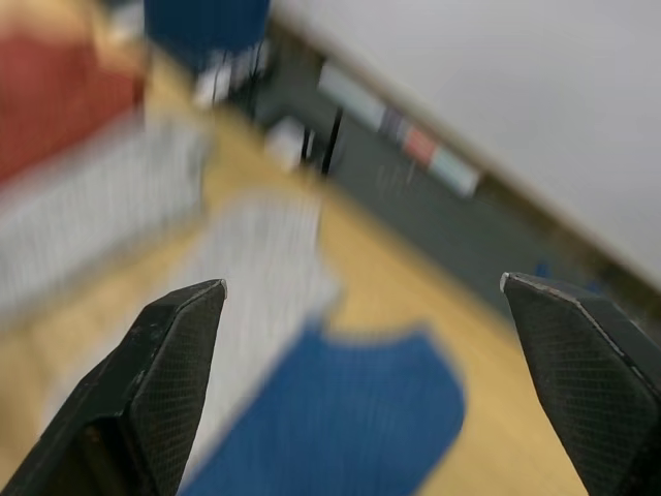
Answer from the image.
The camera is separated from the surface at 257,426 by 19.6 cm.
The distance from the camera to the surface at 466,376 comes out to 21.3 cm.
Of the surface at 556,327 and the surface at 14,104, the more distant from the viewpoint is the surface at 14,104.
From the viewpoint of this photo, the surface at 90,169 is 26.2 cm away.
